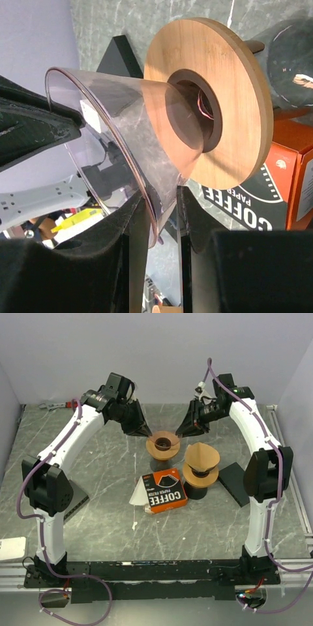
- nearer the camera? the dripper at pixel (x=137, y=133) or the point at (x=252, y=214)
- The dripper at pixel (x=137, y=133)
- Next, the distance between the dripper at pixel (x=137, y=133) and the point at (x=275, y=136). Answer in cm.
- About 17.8 cm
- What distance is there between the point at (x=96, y=131) and the point at (x=252, y=214), in cm?
- About 20.9 cm
- So how far is the point at (x=107, y=21) from the point at (x=17, y=85), in cm?
- About 41.4 cm
- What's farther from the viewpoint: the point at (x=107, y=21) or the point at (x=10, y=29)?
- The point at (x=10, y=29)
